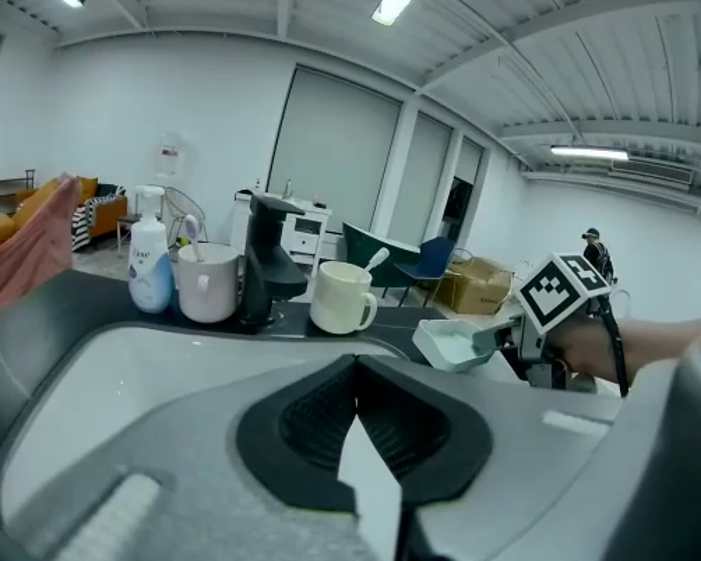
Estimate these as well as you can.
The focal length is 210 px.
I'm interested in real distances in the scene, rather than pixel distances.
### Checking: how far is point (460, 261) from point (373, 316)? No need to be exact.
9 ft.

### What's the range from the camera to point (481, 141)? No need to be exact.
9 ft.

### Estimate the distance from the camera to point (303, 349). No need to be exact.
1 ft.

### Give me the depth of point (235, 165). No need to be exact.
7 ft.

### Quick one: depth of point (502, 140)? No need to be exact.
9 ft.

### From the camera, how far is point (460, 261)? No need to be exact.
9 ft.

